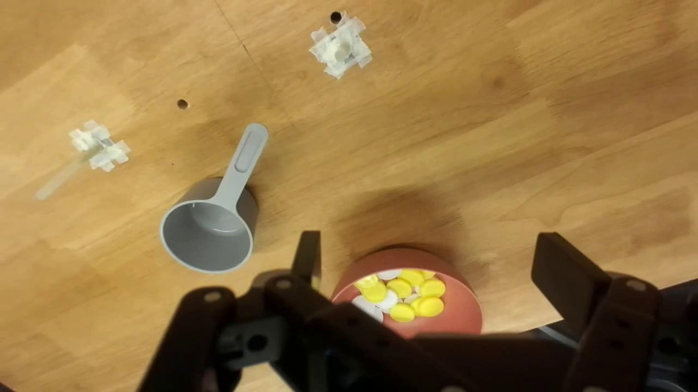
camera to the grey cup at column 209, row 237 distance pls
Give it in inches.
16.8
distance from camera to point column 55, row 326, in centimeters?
52.7
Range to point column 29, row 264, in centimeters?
47.2
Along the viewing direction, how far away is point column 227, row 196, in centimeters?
35.6
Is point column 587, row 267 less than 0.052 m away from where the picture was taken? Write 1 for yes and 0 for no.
0
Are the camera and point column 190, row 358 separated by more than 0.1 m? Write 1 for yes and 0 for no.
0
